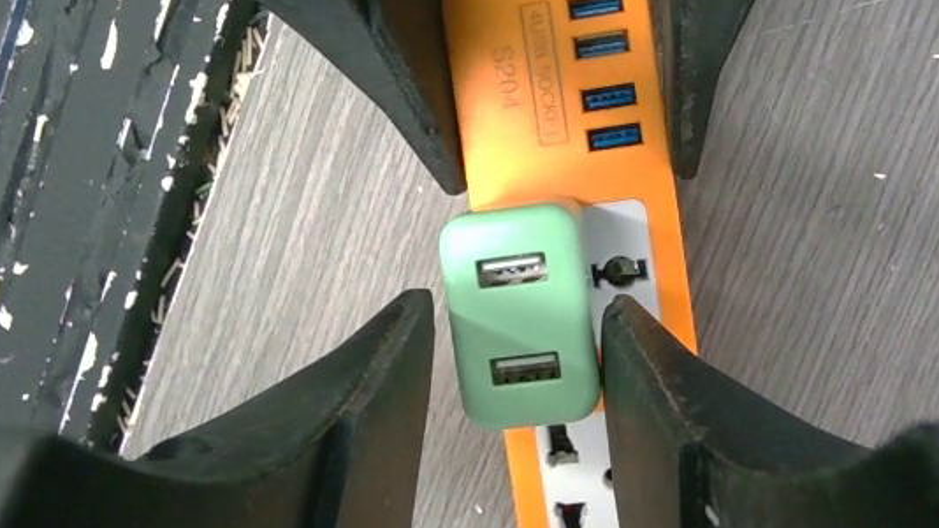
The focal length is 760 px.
Cropping away the upper part of the picture bit by bit, which of the green plug or the orange socket strip is the last to remain?
(A) the green plug
(B) the orange socket strip
A
Suppose the image is a map with north at the bottom. Is the green plug north of the orange socket strip?
(A) no
(B) yes
B
